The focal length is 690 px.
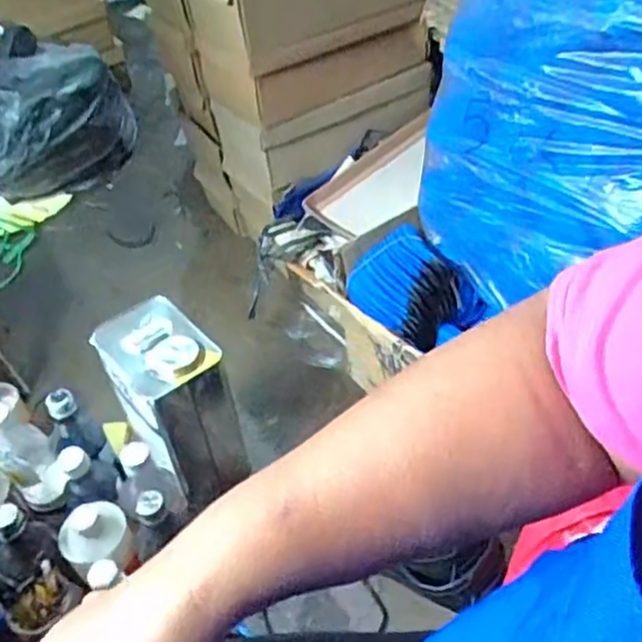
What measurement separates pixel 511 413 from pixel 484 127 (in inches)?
20.68

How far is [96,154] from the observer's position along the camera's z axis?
1.515 metres

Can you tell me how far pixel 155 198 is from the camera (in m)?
1.480

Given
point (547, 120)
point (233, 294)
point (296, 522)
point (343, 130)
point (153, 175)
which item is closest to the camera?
point (296, 522)

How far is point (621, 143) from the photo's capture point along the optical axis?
62.1 cm

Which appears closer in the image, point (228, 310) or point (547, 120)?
point (547, 120)

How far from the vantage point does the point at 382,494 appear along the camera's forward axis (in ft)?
0.948

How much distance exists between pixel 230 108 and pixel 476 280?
0.494m

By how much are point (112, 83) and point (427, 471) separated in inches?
57.83

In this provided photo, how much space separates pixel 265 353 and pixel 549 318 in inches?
32.79

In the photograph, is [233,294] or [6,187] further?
[6,187]

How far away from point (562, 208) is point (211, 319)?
651 mm

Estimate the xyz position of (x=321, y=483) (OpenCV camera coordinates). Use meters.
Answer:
(0.000, 0.069, 0.294)

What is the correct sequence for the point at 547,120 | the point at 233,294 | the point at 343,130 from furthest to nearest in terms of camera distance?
the point at 233,294 → the point at 343,130 → the point at 547,120

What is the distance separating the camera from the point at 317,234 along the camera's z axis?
1060 millimetres

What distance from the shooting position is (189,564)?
0.293 m

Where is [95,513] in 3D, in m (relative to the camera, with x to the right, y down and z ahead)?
(-0.249, 0.212, 0.765)

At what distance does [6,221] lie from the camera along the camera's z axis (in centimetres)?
142.0

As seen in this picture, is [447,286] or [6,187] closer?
[447,286]

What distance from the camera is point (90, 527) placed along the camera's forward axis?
75.0 cm

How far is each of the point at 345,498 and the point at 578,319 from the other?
122 mm

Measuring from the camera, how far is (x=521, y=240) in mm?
734

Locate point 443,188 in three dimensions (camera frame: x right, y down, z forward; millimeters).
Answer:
(147, -159, 833)
